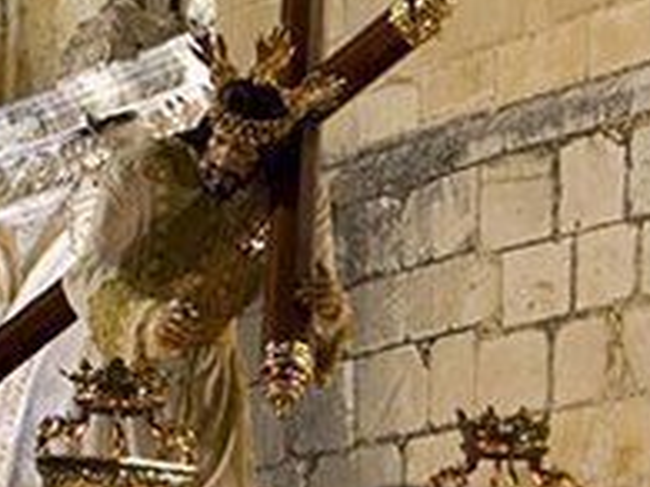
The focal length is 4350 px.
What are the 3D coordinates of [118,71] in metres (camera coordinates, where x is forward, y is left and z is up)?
(11.80, 0.56, 0.46)

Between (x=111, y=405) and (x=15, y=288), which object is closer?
(x=111, y=405)

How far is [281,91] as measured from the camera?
8.58 m

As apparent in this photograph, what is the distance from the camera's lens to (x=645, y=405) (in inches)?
364

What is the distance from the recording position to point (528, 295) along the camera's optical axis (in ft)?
31.9

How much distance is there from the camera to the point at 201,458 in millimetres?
9129

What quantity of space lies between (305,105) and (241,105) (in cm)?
13

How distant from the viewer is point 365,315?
10.3m

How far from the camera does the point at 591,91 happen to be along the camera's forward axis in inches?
378

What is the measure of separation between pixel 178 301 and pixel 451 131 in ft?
4.05

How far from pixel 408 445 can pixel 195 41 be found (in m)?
1.06

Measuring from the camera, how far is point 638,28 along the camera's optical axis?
9510mm

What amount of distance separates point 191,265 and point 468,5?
136 cm

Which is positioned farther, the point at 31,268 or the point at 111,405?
the point at 31,268

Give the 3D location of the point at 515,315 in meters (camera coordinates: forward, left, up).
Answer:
(9.76, -0.43, -0.16)

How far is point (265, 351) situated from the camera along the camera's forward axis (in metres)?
8.81

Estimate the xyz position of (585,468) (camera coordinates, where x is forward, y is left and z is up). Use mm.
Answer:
(9422, -563, -487)

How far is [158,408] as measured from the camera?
830 cm

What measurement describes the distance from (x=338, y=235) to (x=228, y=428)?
4.57 feet

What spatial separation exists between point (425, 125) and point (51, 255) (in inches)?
98.9

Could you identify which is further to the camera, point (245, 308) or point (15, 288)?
point (15, 288)
